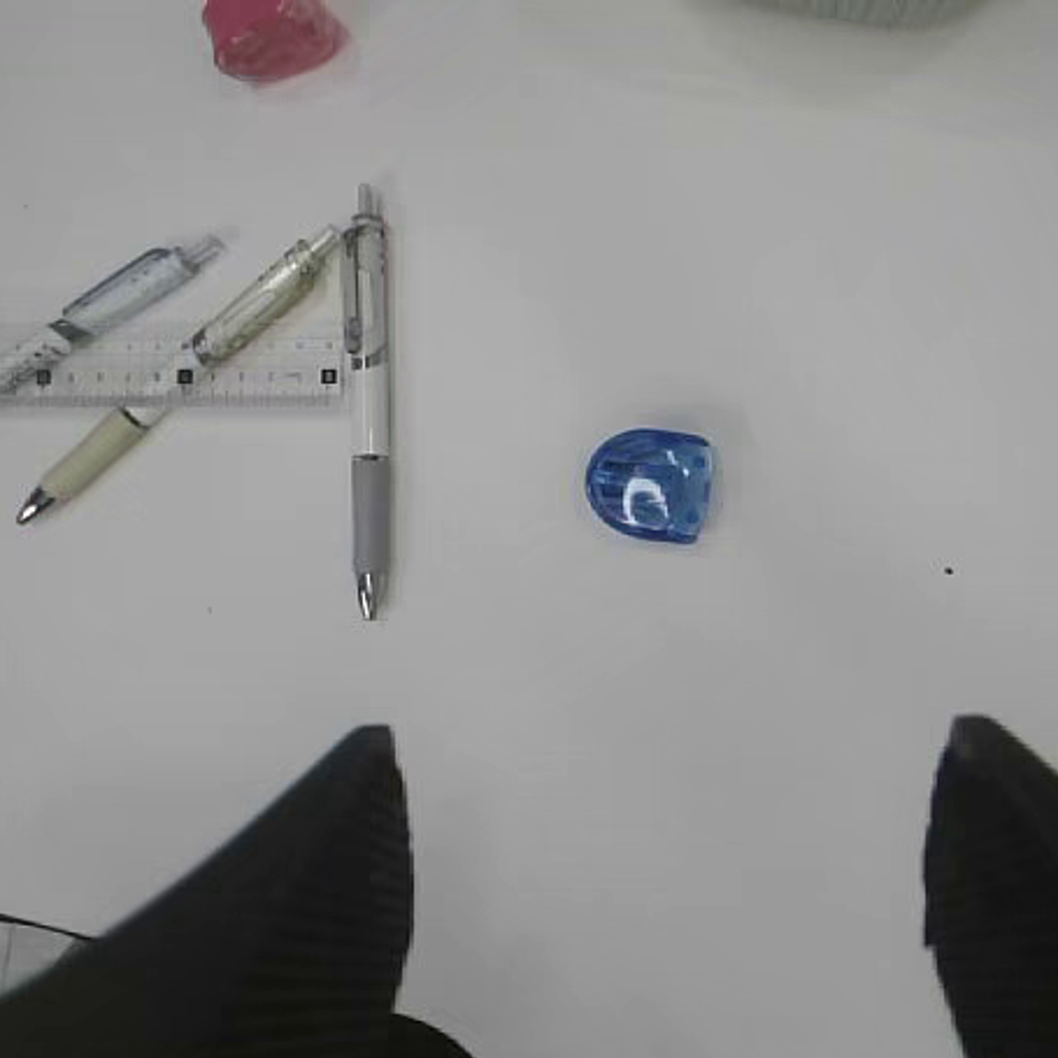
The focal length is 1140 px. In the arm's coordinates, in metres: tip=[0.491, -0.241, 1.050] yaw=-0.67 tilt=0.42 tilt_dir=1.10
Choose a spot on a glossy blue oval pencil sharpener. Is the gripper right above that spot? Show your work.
Glossy blue oval pencil sharpener: pixel (649, 482)
Spot straight below the gripper: (717, 578)
Gap right in the picture ≈ -0.022 m
Gap up in the picture ≈ 0.032 m
Picture right, in the arm's axes = (cos(yaw), sin(yaw)) = (cos(-0.67), sin(-0.67)) = (0.784, -0.621)
Picture up, in the arm's axes = (-sin(yaw), cos(yaw)) = (0.621, 0.784)
Move = gap right × picture right + gap up × picture up = -0.022 × (0.784, -0.621) + 0.032 × (0.621, 0.784) = (0.003, 0.039) m
Target = tip + move = (0.491, -0.241) + (0.003, 0.039) = (0.494, -0.202) m
Length of the move = √(0.003² + 0.039²) = 0.039 m
Lined up (within 0.02 m)? 0.039 ≥ 0.02, so no
